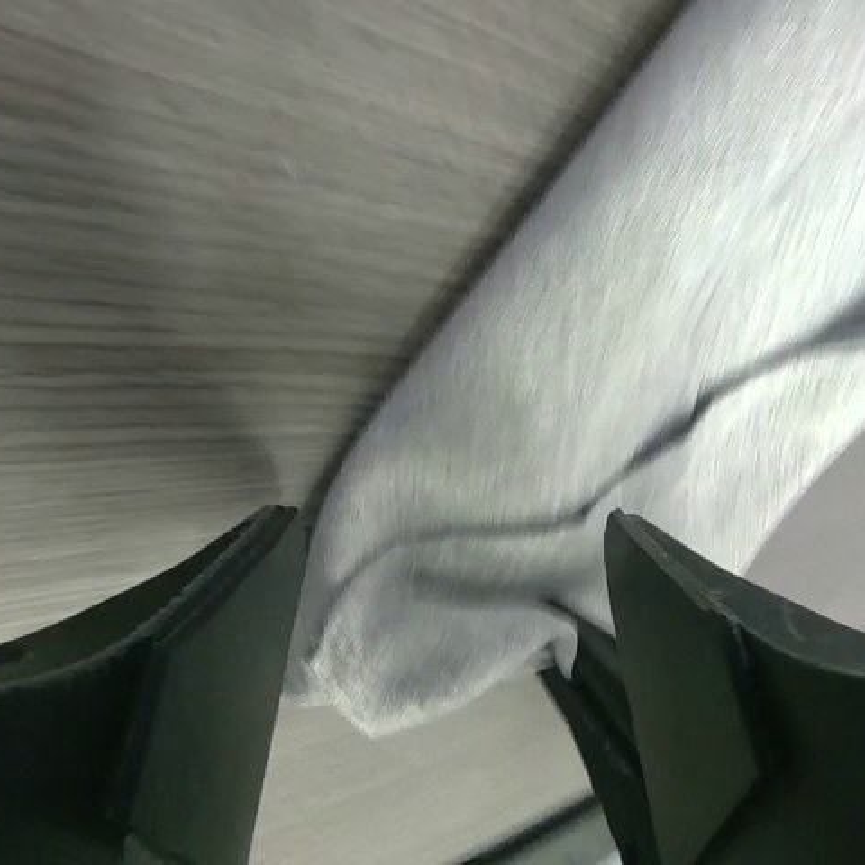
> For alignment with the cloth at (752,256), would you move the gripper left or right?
Right.
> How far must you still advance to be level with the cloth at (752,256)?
Roughly 3.6 inches.
